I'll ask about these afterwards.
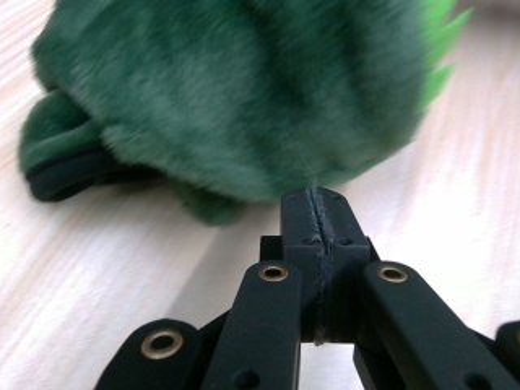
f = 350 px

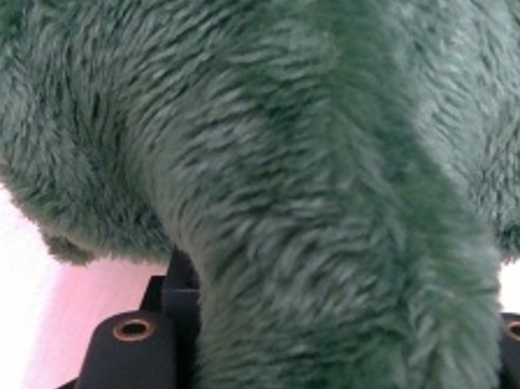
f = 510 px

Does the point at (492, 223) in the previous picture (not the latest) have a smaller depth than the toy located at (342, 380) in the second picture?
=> No
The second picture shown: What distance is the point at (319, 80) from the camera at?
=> 6.7 centimeters
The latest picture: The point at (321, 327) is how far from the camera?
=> 6.1 centimeters
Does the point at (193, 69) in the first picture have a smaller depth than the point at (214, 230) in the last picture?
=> No
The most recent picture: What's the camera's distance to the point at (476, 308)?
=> 6.2 centimeters
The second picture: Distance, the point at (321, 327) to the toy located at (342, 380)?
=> 0.7 centimeters
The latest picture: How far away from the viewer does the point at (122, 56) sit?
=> 7.5 centimeters
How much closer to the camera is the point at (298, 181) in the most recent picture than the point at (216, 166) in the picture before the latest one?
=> 4.9 centimeters
